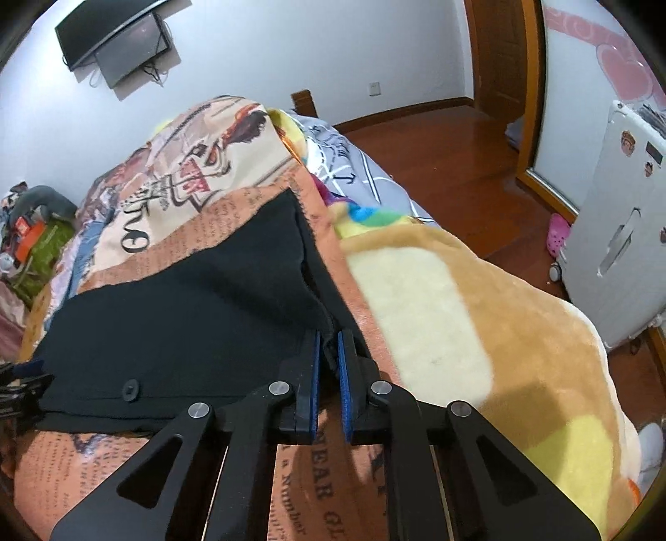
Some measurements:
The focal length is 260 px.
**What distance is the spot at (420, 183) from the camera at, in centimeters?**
Maybe 105.0 cm.

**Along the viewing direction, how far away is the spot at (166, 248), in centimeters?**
That's 28.2 cm.

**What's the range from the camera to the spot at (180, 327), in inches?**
That's 6.8 in.

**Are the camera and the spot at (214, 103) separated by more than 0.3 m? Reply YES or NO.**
YES

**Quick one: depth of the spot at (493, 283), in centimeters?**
Maybe 14.4 cm.

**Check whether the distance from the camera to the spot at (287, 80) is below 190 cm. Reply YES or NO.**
YES

